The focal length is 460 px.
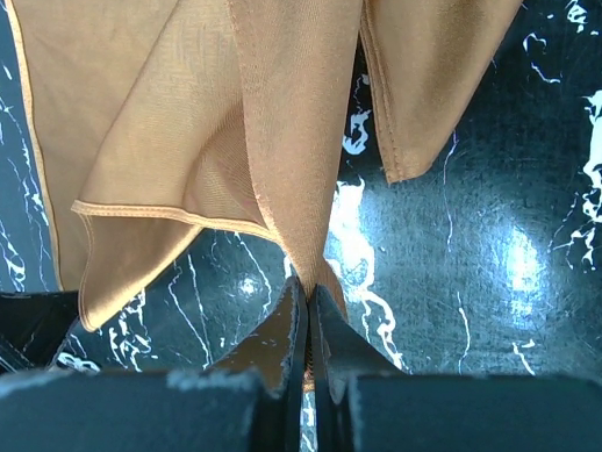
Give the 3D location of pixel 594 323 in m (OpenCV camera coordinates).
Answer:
(0.139, 0.046, 0.210)

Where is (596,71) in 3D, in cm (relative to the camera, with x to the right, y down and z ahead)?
(11.8, -6.1, 17.6)

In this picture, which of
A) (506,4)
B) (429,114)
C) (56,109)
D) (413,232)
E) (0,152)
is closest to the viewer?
(506,4)

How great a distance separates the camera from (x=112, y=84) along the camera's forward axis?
0.953 ft

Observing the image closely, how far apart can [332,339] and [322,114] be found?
0.118 metres

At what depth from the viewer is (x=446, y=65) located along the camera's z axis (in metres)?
0.186

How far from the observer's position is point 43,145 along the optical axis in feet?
1.105

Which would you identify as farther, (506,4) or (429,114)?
(429,114)

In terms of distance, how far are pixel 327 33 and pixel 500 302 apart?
0.154m

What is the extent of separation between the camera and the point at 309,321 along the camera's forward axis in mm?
112

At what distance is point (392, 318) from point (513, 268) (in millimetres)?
73

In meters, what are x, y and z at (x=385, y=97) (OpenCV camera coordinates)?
(0.037, -0.056, 0.197)

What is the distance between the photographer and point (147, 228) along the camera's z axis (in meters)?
0.273

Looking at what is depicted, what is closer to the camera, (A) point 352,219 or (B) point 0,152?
(A) point 352,219

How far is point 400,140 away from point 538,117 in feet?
0.194

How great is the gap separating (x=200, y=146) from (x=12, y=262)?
29.2cm

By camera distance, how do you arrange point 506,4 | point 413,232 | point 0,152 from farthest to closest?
point 0,152 > point 413,232 > point 506,4

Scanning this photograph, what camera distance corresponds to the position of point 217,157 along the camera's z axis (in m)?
0.223

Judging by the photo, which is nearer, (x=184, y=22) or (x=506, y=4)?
(x=506, y=4)

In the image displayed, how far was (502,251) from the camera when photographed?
21.7 centimetres

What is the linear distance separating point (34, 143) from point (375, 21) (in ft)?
0.896

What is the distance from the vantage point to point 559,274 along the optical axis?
209 mm

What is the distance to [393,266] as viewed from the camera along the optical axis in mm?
246
